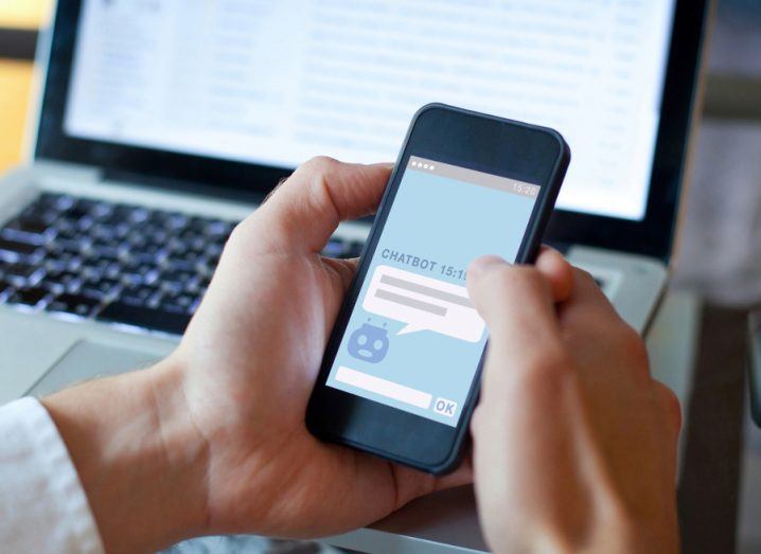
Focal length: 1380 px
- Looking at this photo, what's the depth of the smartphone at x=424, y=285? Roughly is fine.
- 20 inches
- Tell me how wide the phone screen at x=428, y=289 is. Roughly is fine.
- 2 inches
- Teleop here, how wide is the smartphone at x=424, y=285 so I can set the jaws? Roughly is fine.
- 2 inches
